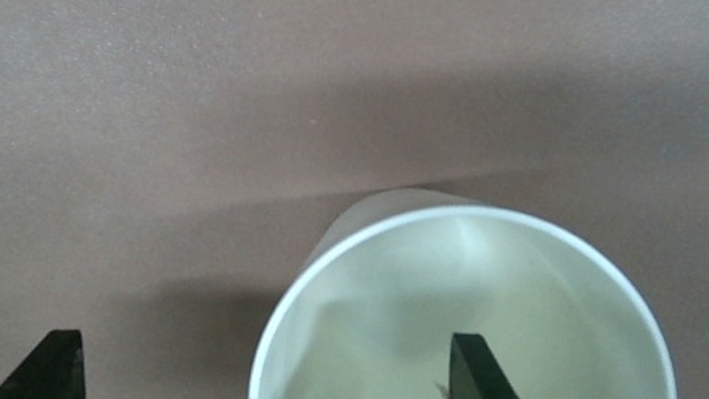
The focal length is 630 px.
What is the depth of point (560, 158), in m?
0.19
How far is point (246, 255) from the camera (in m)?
0.20
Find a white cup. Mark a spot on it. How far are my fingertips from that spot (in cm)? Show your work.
Where the fingertips would meet: at (266, 368), depth ≈ 16.4 cm
White cup: at (417, 266), depth ≈ 19.4 cm
Ahead = object depth - fingertip depth = 19.4 - 16.4 = 3.0 cm
Right of the fingertips ≈ 4.5 cm
Down from the fingertips ≈ -2.1 cm
Total distance = √(ahead² + right² + down²) = √(3.0² + 4.5² + (-2.1)²) = 5.8 cm
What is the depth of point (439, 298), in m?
0.20
